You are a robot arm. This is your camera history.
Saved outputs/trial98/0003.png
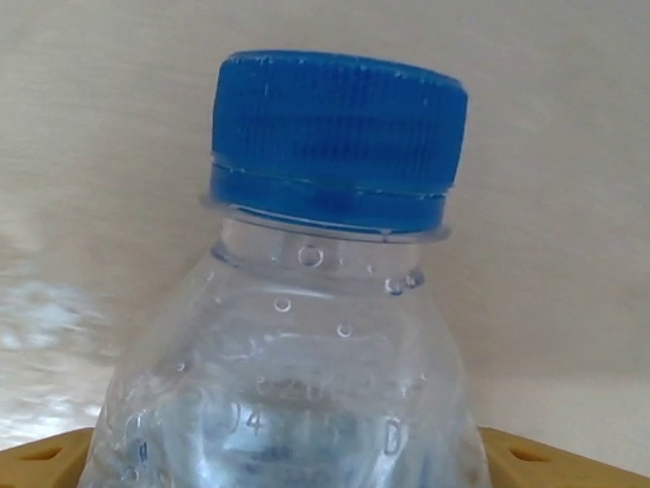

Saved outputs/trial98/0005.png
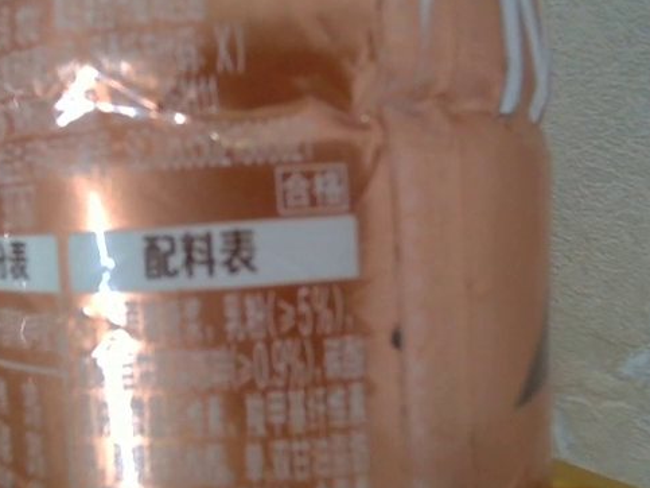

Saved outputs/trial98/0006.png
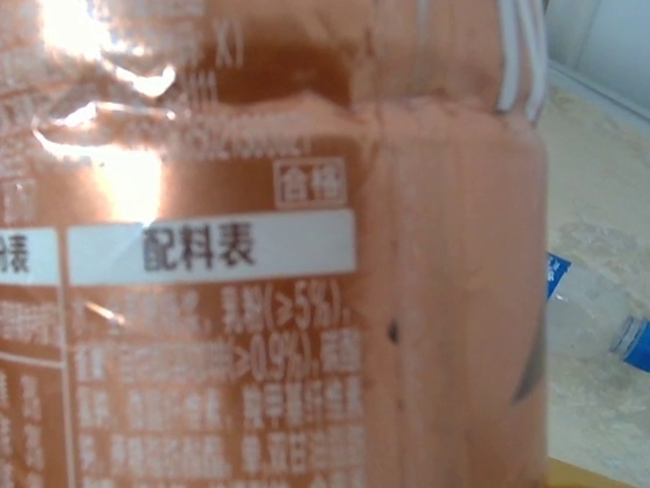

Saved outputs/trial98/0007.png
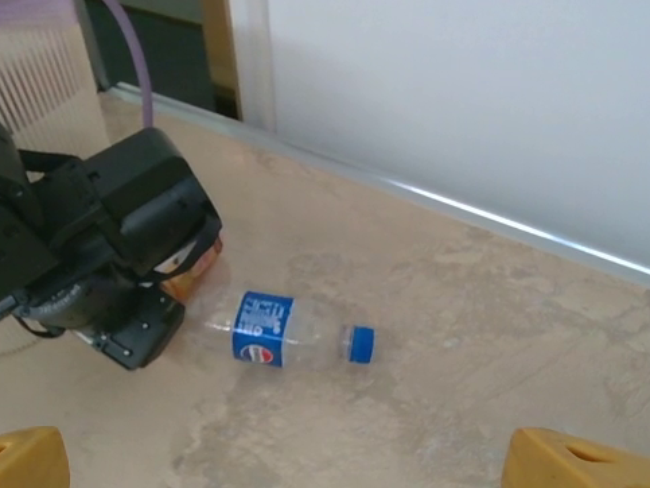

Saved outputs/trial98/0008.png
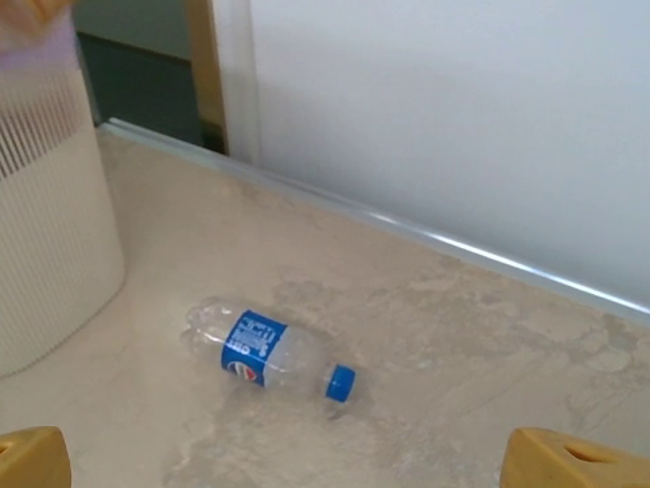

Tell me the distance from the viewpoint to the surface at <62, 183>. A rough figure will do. 44 centimeters
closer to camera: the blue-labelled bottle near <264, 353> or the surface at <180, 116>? the blue-labelled bottle near <264, 353>
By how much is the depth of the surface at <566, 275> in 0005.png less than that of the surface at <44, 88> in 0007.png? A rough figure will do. 28 centimeters
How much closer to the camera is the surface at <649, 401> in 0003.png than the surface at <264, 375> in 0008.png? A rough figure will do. 35 centimeters
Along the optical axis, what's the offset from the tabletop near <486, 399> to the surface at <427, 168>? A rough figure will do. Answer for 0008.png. 21 centimeters
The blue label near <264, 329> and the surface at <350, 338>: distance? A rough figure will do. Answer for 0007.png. 7 centimeters
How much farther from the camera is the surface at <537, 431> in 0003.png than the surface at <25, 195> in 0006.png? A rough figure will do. 6 centimeters
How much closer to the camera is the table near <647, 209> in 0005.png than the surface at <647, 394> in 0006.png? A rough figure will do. 27 centimeters
